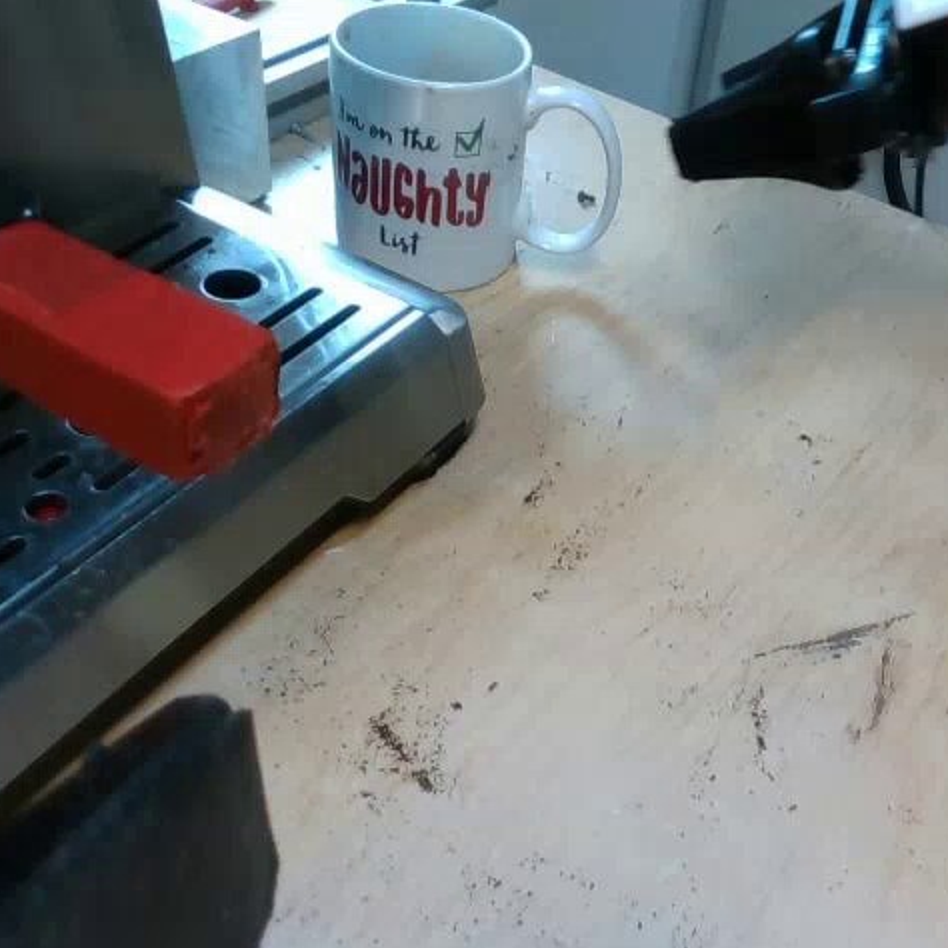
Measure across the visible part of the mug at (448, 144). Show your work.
True size ≈ 11.7 cm
Endpoints: (335, 150), (617, 137)
Apparent size = sqrt((617 - 335)^2 + (150 - 137)^2) = 282 px
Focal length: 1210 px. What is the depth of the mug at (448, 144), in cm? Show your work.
Distance from the camera = focal length * true size / apparent size = 1210 * 11.7 / 282 = 50.2 cm
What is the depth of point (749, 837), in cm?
34.8
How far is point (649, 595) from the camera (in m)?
0.41
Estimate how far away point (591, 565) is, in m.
0.42
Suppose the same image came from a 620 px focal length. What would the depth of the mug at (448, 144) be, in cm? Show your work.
Distance from the camera = focal length * true size / apparent size = 620 * 11.7 / 282 = 25.7 cm
